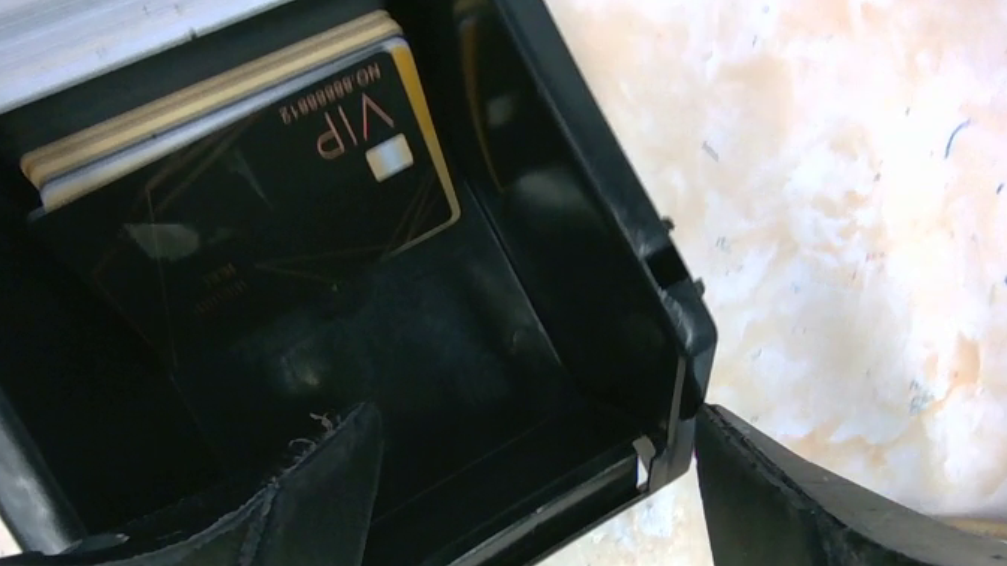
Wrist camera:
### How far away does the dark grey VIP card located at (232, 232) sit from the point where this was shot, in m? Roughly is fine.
Depth: 0.16 m.

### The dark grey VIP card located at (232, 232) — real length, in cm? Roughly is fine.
Roughly 9 cm.

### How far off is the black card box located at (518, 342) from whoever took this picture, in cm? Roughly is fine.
It's 20 cm away.

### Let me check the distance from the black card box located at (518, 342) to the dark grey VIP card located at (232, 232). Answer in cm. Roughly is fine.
Somewhere around 8 cm.

